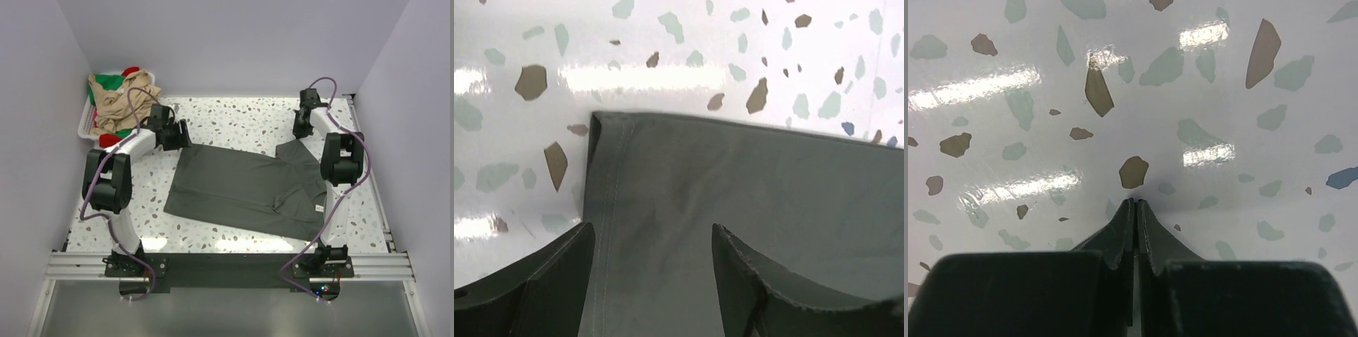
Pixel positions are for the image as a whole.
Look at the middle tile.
the spot at (834,249) camera range (m): 0.280
distance the grey cloth at pixel (770,190) to the spot at (711,222) (m): 0.052
the grey cloth at pixel (770,190) depth value (m): 0.238
depth diff the spot at (711,222) - the spot at (521,135) (m): 0.058
depth at the spot at (515,243) (m): 0.175
depth separation the spot at (648,31) to the spot at (879,1) (m): 0.061
